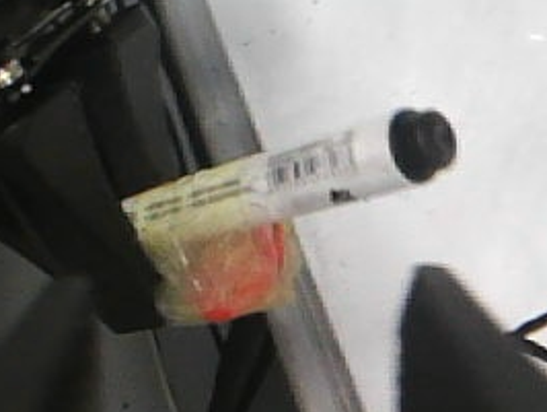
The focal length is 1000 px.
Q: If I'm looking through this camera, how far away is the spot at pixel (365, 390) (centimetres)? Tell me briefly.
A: Roughly 32.1 centimetres from the viewpoint.
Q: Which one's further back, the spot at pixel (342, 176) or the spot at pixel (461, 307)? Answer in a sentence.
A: The spot at pixel (342, 176) is more distant.
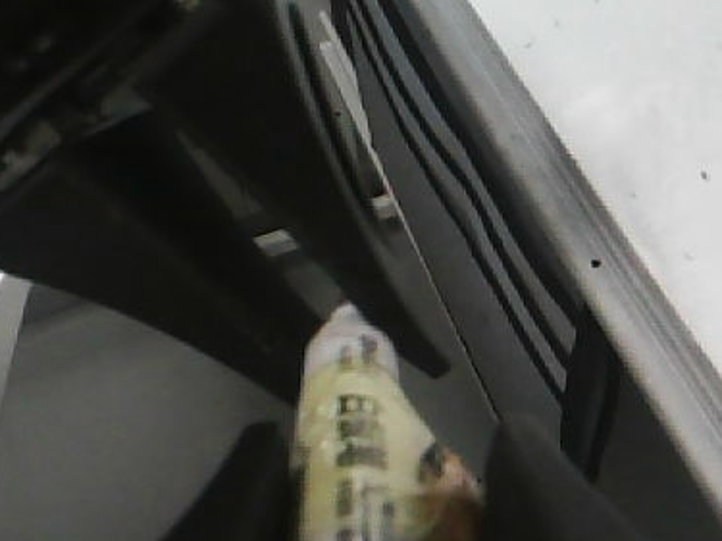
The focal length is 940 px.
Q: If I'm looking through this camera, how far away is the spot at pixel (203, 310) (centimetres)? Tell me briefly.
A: Roughly 17.8 centimetres from the viewpoint.
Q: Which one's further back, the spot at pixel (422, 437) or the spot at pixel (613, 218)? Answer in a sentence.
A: The spot at pixel (613, 218) is more distant.
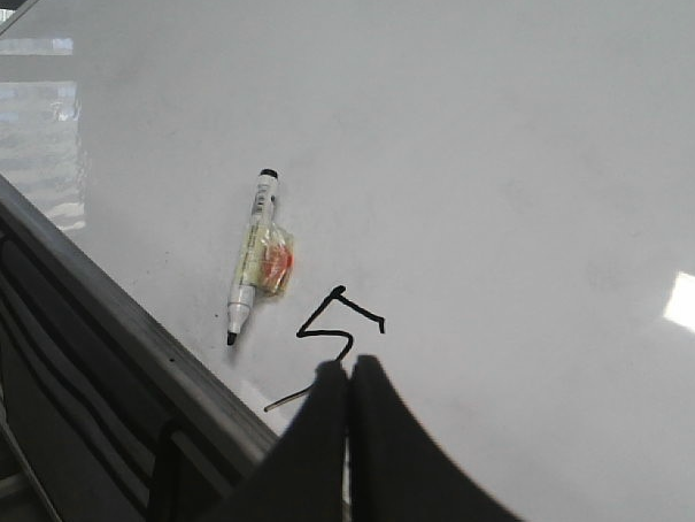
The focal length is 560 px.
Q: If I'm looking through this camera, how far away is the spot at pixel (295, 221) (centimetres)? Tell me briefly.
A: Roughly 40.5 centimetres from the viewpoint.
